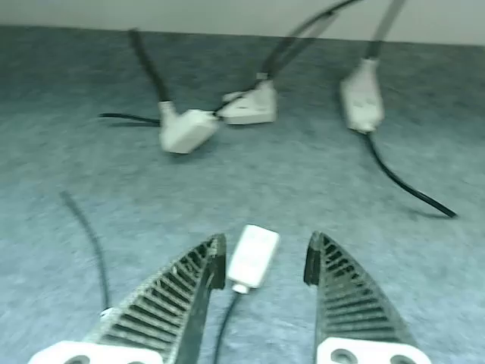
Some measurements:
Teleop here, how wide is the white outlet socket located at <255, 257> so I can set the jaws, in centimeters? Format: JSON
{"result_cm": 3.4}
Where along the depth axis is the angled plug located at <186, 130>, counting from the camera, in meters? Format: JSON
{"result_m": 0.341}
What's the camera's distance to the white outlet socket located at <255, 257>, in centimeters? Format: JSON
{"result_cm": 30.0}
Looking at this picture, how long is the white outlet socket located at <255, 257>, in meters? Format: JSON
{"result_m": 0.061}
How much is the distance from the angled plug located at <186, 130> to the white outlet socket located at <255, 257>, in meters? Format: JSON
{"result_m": 0.142}
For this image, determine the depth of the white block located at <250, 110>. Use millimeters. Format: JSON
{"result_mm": 354}
